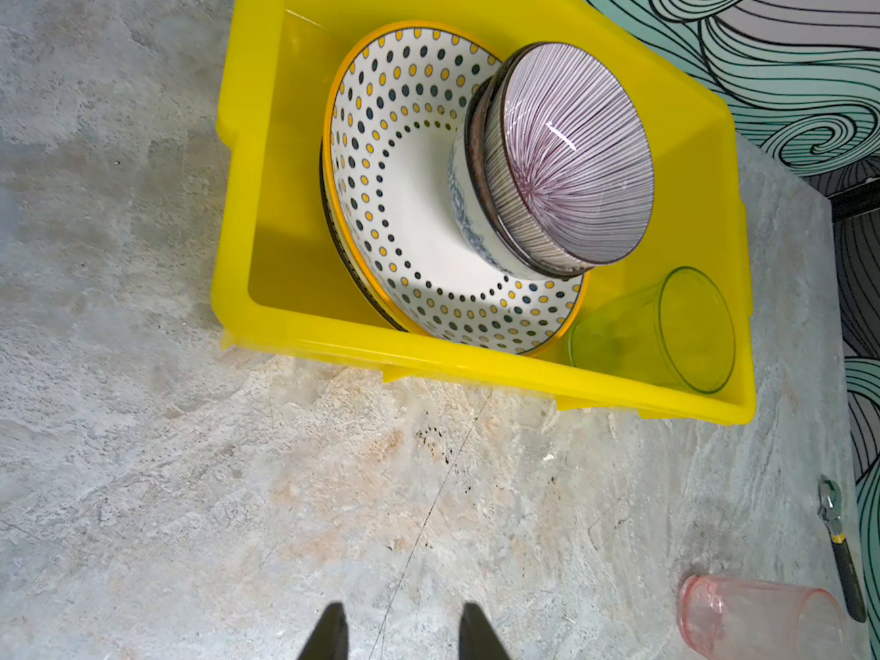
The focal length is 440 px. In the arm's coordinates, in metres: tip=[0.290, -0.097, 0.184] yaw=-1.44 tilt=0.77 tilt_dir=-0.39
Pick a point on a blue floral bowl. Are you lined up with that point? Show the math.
Blue floral bowl: at (468, 229)
Going straight down, the gripper lands at: (262, 520)
Error right in the image ≈ 0.096 m
Error up in the image ≈ 0.152 m
Image right, in the arm's axes = (cos(yaw), sin(yaw)) = (cos(-1.44), sin(-1.44)) = (0.130, -0.991)
Image up, in the arm's axes = (-sin(yaw), cos(yaw)) = (0.991, 0.130)
Move = error right * image right + error up * image up = 0.096 * (0.130, -0.991) + 0.152 * (0.991, 0.130) = (0.163, -0.075) m
Goal = tip + move = (0.290, -0.097) + (0.163, -0.075) = (0.453, -0.172) m
Length of the move = sqrt(0.163^2 + (-0.075)^2) = 0.179 m
Lined up (within 0.02 m)? 0.179 >= 0.02, so no
